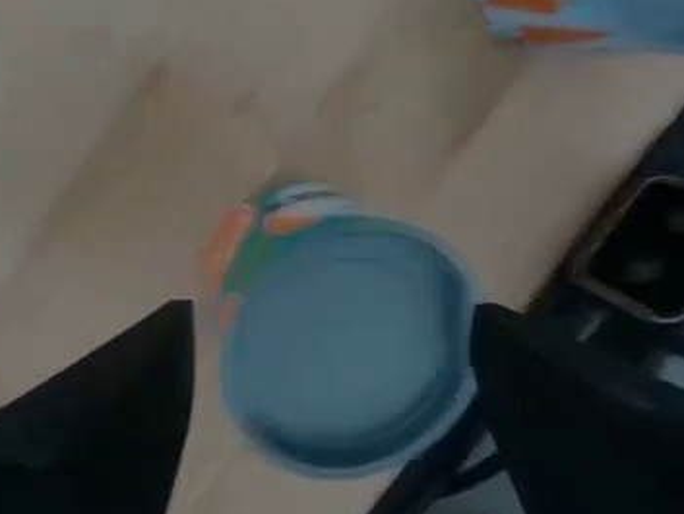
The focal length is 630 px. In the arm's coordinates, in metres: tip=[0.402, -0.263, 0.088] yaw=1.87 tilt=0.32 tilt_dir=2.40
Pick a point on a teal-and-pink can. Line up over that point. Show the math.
Teal-and-pink can: at (343, 303)
Spot straight below the gripper: (288, 280)
Offset right in the picture ≈ 0.014 m
Offset up in the picture ≈ -0.008 m
Picture right, in the arm's axes = (cos(yaw), sin(yaw)) = (cos(1.87), sin(1.87)) = (-0.295, 0.956)
Picture up, in the arm's axes = (-sin(yaw), cos(yaw)) = (-0.956, -0.295)
Move = offset right · picture right + offset up · picture up = 0.014 · (-0.295, 0.956) + (-0.008) · (-0.956, -0.295) = (0.004, 0.016) m
Target = tip + move = (0.402, -0.263) + (0.004, 0.016) = (0.406, -0.247) m
Distance to move = √(0.004² + 0.016²) = 0.016 m
Lined up before moving (within 0.02 m)? 0.016 < 0.02, so yes
